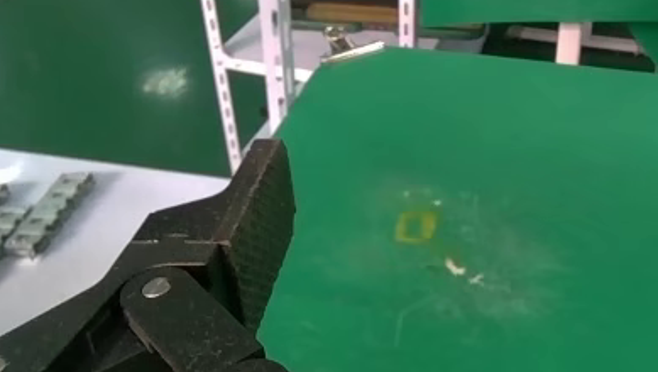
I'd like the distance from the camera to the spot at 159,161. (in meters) 1.99
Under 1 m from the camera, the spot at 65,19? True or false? false
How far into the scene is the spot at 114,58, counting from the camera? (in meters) 2.38
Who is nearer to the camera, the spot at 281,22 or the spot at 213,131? spot at 281,22
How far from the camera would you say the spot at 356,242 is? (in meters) 0.58
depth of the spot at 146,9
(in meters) 2.62
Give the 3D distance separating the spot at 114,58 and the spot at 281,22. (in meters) 1.79
